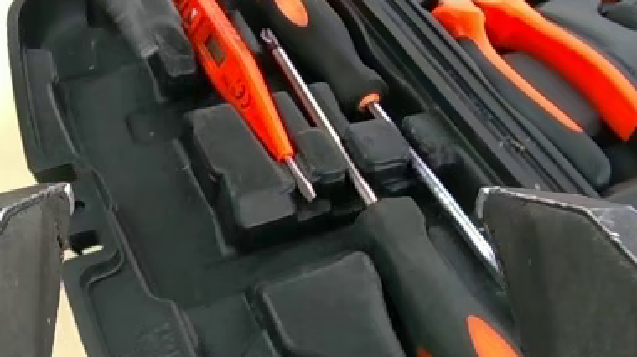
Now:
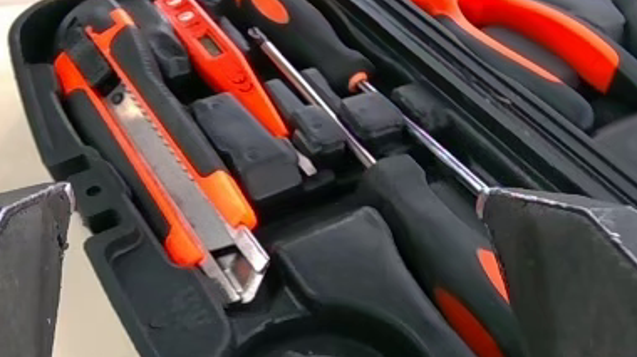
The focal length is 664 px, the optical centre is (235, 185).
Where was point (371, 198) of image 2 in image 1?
[365, 242]
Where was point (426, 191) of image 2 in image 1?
[424, 241]
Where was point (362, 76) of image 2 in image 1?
[375, 97]
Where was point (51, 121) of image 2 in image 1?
[42, 119]
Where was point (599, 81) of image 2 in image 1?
[621, 132]
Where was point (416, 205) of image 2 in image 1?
[410, 256]
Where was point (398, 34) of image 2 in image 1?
[416, 56]
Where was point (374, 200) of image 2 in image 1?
[368, 245]
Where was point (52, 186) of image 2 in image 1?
on the gripper
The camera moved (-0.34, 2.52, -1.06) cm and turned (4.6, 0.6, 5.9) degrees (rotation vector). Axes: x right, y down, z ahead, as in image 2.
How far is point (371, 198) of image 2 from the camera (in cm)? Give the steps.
Same point in image 1: (365, 242)
Lens distortion: small
Without the rotation = (365, 242) rotated by (-4.6, -0.6, -5.9) degrees = (367, 282)
Disparity in y = 282 − 198 = 84 px
Pixels from centre = 282 − 185 = 97 px
Depth = (focal length × move down − pixels from centre × move ahead) / disparity = (664 × 2.52 − 97 × (-1.06)) / 84 = (1673.28 − (-102.82)) / 84 = 1776.1 / 84 = 21.1 cm
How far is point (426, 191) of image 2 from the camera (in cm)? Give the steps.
Same point in image 1: (424, 241)
Lens distortion: small
Without the rotation = (424, 241) rotated by (-4.6, -0.6, -5.9) degrees = (426, 275)
Disparity in y = 275 − 191 = 84 px
Pixels from centre = 275 − 185 = 90 px
Depth = (focal length × move down − pixels from centre × move ahead) / disparity = (664 × 2.52 − 90 × (-1.06)) / 84 = (1673.28 − (-95.4)) / 84 = 1768.68 / 84 = 21.1 cm
